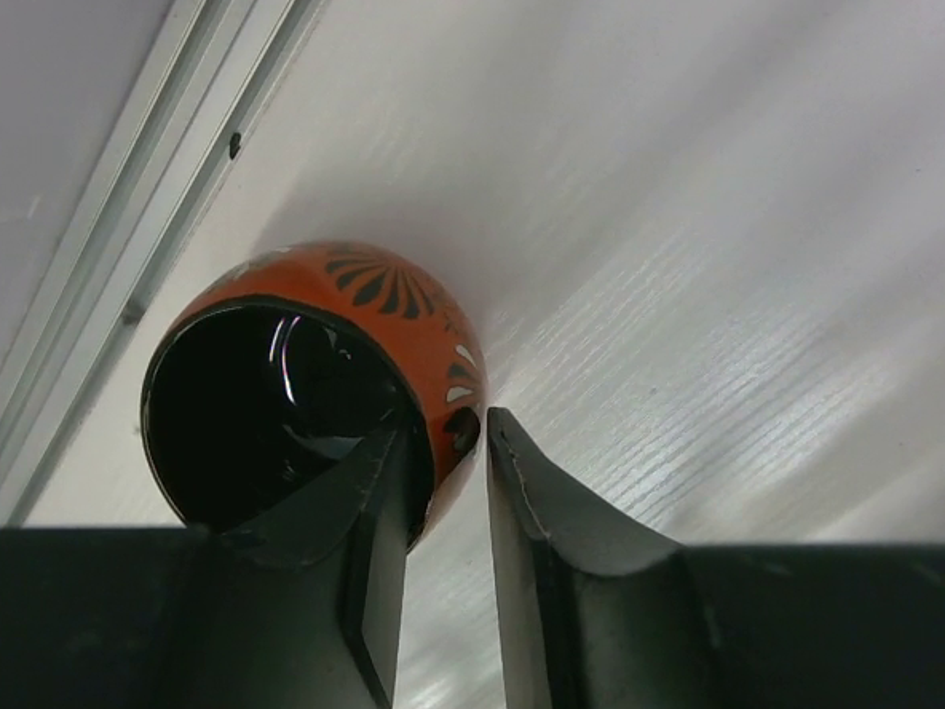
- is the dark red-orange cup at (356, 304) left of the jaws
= yes
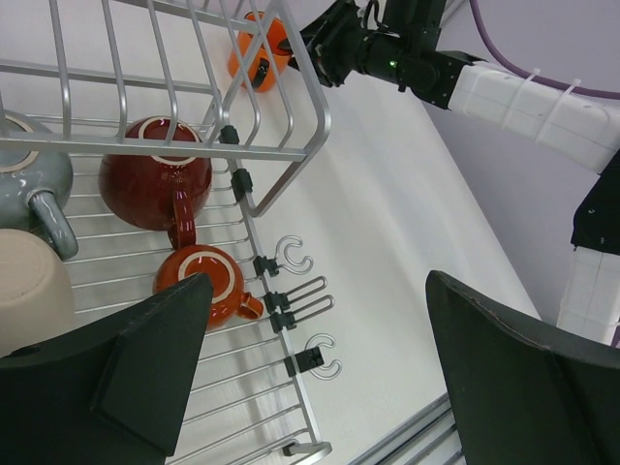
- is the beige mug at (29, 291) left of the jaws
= yes
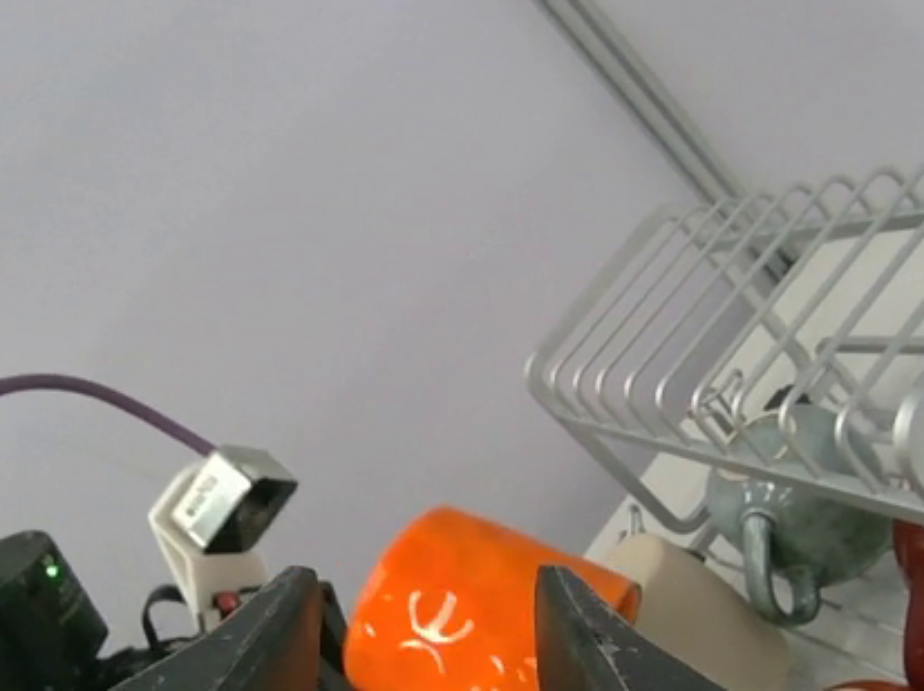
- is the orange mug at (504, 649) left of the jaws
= no
